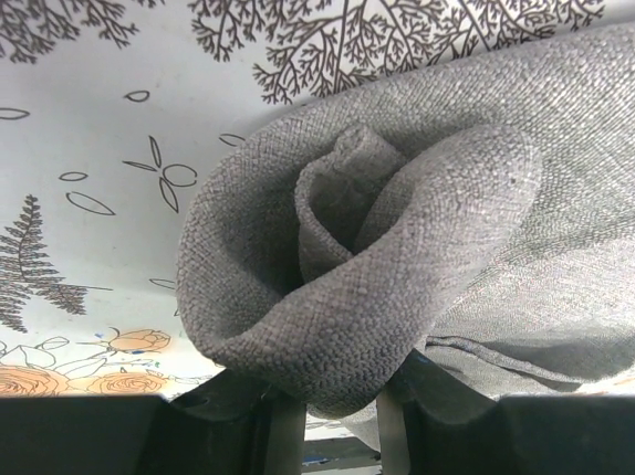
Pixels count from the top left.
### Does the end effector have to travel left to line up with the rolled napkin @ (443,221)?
no

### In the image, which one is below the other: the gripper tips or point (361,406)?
point (361,406)

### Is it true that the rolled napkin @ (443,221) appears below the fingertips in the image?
no

